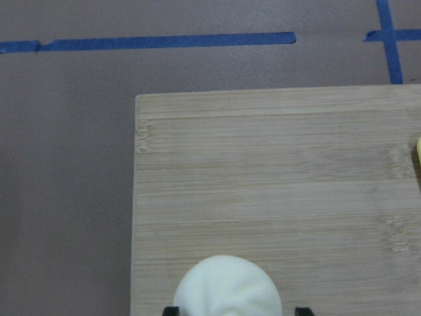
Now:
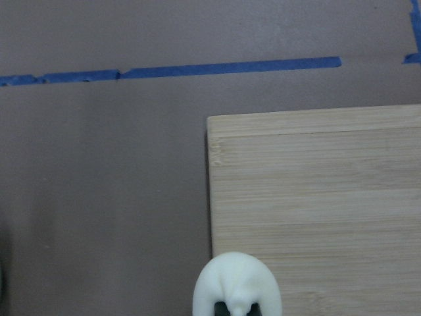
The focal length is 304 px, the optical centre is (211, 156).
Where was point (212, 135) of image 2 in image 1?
[139, 117]
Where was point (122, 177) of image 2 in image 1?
[35, 165]
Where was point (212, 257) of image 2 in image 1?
[135, 260]
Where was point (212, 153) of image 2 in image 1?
[137, 138]
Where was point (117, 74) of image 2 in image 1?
[37, 45]
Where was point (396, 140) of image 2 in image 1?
[352, 125]
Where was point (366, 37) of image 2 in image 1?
[325, 12]
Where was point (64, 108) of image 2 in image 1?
out of view
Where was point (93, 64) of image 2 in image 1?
[10, 33]
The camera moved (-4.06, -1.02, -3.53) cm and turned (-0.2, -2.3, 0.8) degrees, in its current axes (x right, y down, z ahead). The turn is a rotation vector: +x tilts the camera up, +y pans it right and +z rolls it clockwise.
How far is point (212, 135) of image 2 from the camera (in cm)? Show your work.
In image 1: (139, 117)
Lens distortion: small
Without the rotation = (139, 117) rotated by (0.2, 2.3, -0.8) degrees = (151, 117)
Shift in x = 151 - 212 = -61 px
Pixels from centre = 151 - 211 = -60 px
Depth = (focal length · move right - pixels from centre · move ahead) / shift = (304 · (-4.06) - (-60) · (-3.53)) / (-61) = (-1234.24 - 211.8) / (-61) = -1446.04 / (-61) = 23.7 cm
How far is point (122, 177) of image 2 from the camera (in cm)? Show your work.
In image 1: (35, 165)
Lens distortion: small
Without the rotation = (35, 165) rotated by (0.2, 2.3, -0.8) degrees = (51, 166)
Shift in x = 51 - 122 = -71 px
Pixels from centre = 51 - 211 = -160 px
Depth = (focal length · move right - pixels from centre · move ahead) / shift = (304 · (-4.06) - (-160) · (-3.53)) / (-71) = (-1234.24 - 564.8) / (-71) = -1799.04 / (-71) = 25.3 cm
